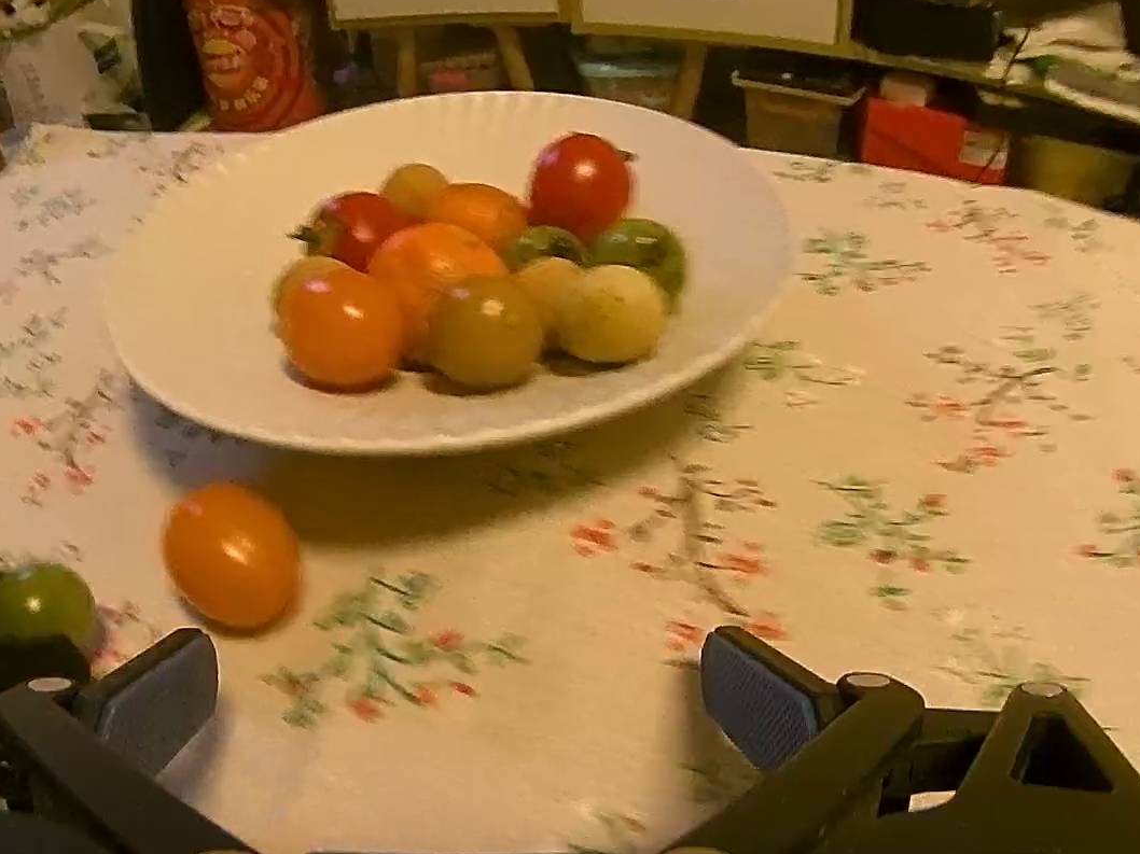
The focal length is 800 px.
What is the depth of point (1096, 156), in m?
0.830
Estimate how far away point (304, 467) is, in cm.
22.3
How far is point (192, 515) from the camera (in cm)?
18.2
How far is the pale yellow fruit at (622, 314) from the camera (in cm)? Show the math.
Real span: about 2.6 cm
Edges: (558, 314), (666, 314)
Span in the image = 666 - 558 = 108 px
Distance = focal length * real span / span in the image = 800 * 2.6 / 108 = 19.3 cm
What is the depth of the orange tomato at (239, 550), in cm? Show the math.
Real span: about 3.0 cm
Edges: (183, 596), (283, 516)
Span in the image = sqrt((283 - 183)^2 + (596 - 516)^2) = 128 px
Distance = focal length * real span / span in the image = 800 * 3.0 / 128 = 18.8 cm
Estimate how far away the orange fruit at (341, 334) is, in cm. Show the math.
Real span: about 3.2 cm
Edges: (341, 268), (341, 389)
Span in the image = 389 - 268 = 121 px
Distance = focal length * real span / span in the image = 800 * 3.2 / 121 = 21.2 cm
